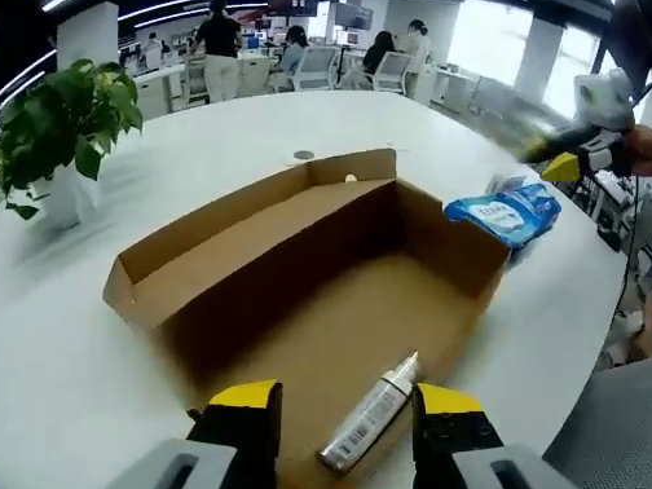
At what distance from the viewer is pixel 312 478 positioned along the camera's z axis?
0.15 metres

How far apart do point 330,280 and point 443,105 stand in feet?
15.16

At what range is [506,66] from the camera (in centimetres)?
288.5

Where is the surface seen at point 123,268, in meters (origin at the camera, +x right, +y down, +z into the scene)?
(-0.223, 0.022, 0.238)

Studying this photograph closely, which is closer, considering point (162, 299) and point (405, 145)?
point (162, 299)

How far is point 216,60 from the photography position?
193.1 centimetres

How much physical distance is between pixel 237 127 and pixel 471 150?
0.63 meters

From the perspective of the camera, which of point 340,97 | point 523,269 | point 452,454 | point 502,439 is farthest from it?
point 340,97

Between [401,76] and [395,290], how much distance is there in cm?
310.9

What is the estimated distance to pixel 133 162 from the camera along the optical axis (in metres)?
0.51

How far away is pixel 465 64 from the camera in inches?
133.56

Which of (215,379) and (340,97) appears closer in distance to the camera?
(215,379)

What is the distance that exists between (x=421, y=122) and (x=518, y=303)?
68.3 centimetres

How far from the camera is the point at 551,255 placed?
36.2 cm

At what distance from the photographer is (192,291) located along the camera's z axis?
0.18 meters

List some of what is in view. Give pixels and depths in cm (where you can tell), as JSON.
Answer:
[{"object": "silver tube", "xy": [370, 414], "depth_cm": 16.9}, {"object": "blue wipes pack", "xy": [506, 212], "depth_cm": 36.1}, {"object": "white desk", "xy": [38, 362]}]

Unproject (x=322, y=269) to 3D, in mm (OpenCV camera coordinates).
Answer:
(-3, 26, 278)

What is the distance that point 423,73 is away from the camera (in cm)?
290.1
